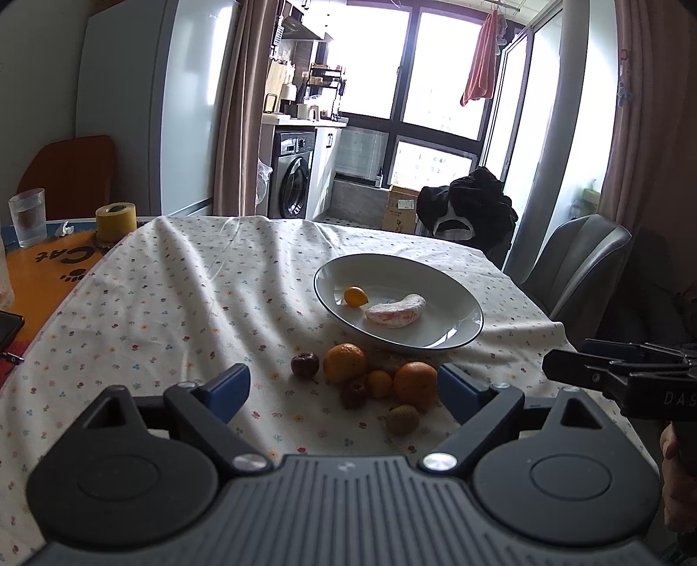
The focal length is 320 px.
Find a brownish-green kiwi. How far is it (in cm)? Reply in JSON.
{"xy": [402, 419], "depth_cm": 24.5}
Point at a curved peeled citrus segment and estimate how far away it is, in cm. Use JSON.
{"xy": [395, 310], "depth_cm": 36.8}
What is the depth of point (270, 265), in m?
0.46
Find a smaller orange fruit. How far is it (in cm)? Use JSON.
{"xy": [378, 383], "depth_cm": 27.5}
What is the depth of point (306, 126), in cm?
191.8
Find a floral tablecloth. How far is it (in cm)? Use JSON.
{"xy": [183, 314], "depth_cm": 33.3}
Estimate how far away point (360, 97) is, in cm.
262.0
